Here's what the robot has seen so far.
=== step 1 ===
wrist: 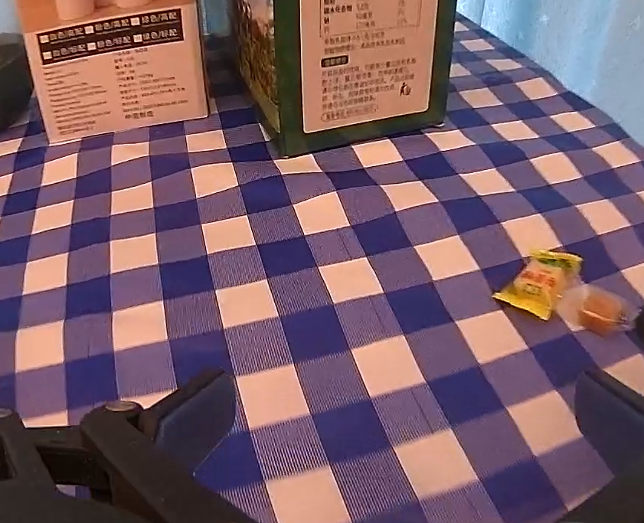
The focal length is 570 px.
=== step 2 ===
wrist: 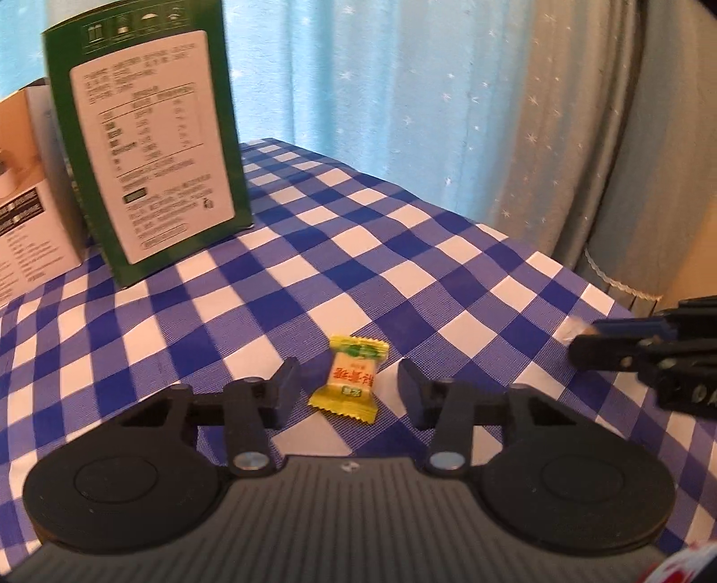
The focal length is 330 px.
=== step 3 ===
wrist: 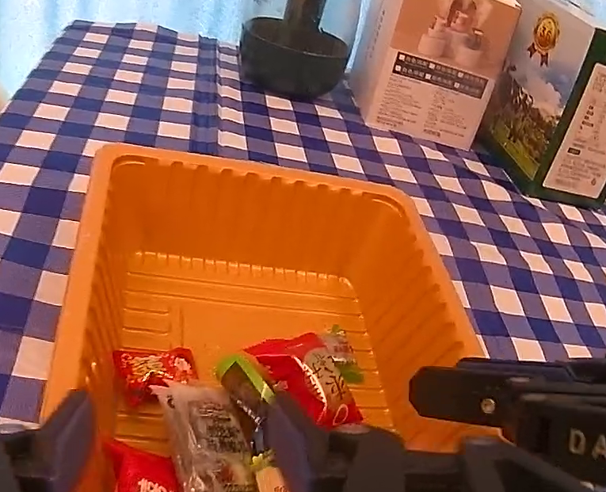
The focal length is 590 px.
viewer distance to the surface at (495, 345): 42 centimeters
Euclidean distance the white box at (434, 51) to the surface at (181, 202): 37 centimeters
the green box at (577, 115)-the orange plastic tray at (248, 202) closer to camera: the orange plastic tray
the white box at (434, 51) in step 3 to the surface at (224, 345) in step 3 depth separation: 26 centimeters
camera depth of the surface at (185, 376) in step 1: 26 centimeters
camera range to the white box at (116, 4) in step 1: 36 centimeters
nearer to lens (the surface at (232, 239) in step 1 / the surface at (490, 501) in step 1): the surface at (490, 501) in step 1
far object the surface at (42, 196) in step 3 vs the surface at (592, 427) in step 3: the surface at (42, 196) in step 3
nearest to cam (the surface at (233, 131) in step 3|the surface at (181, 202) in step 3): the surface at (181, 202) in step 3
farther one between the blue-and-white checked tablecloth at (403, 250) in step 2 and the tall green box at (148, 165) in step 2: the blue-and-white checked tablecloth
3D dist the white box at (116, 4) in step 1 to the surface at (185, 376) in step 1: 26 centimeters
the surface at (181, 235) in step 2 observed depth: 23 centimeters
